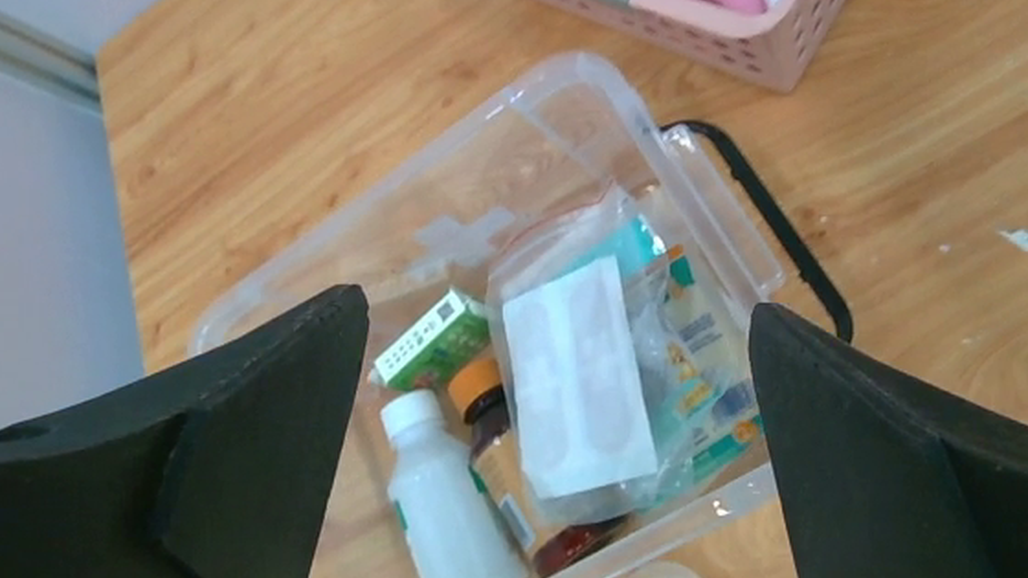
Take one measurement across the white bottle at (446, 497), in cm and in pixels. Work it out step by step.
Physical size ≈ 3.8 cm
Edge pixels: (400, 520), (476, 483)
Apparent size = sqrt((476 - 400)^2 + (520 - 483)^2) = 85 px
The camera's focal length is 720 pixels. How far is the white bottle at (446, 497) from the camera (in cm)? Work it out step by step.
Distance from the camera = focal length * physical size / apparent size = 720 * 3.8 / 85 = 32.2 cm
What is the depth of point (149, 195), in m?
0.525
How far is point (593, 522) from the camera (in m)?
0.284
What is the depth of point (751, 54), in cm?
32.0
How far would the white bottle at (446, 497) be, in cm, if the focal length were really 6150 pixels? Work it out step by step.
Distance from the camera = focal length * physical size / apparent size = 6150 * 3.8 / 85 = 274.9 cm
